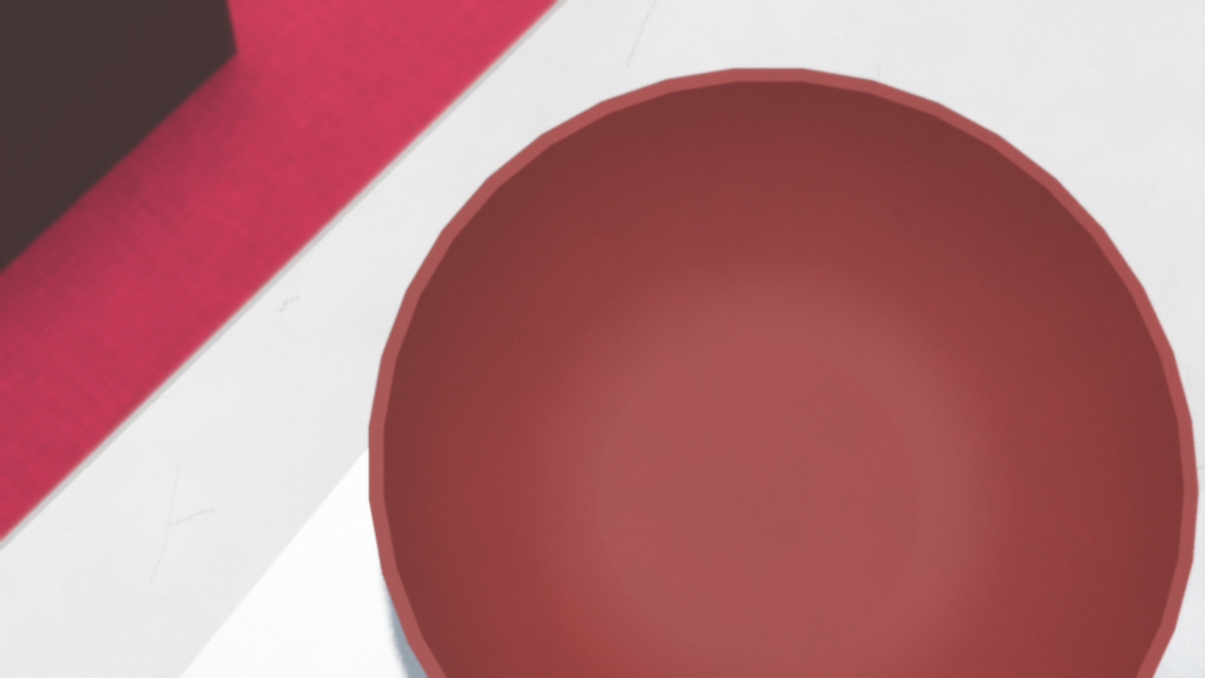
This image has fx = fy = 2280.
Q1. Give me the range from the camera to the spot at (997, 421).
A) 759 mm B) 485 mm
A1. B)

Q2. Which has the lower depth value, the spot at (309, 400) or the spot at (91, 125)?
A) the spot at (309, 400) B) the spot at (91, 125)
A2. A)

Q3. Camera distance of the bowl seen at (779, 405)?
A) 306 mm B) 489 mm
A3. B)

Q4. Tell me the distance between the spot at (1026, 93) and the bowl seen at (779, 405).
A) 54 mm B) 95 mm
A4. B)

